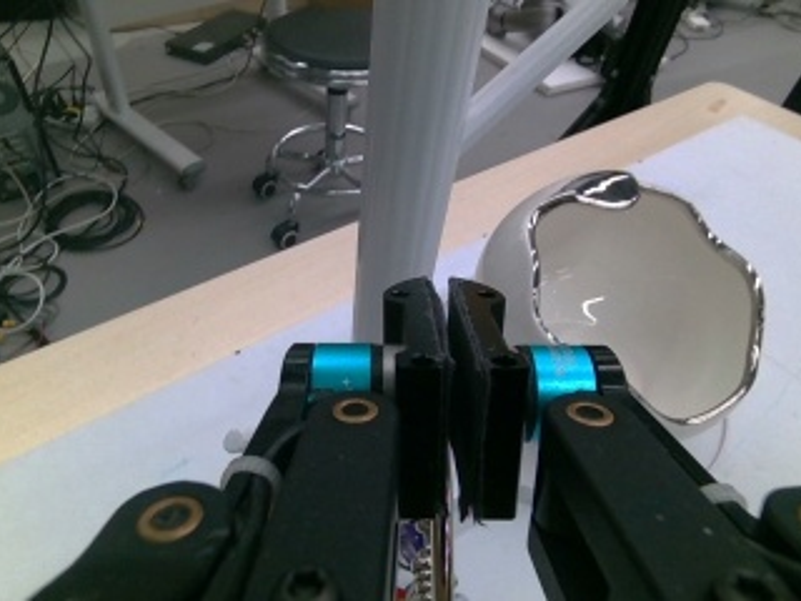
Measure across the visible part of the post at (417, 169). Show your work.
True span ≈ 1.9 cm
Edge pixels: (367, 166), (455, 172)
Span in the image = √((455 − 367)² + (172 − 166)²) = 88 px
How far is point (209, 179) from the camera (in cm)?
157.6
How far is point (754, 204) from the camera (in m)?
0.47
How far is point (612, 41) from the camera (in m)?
2.09
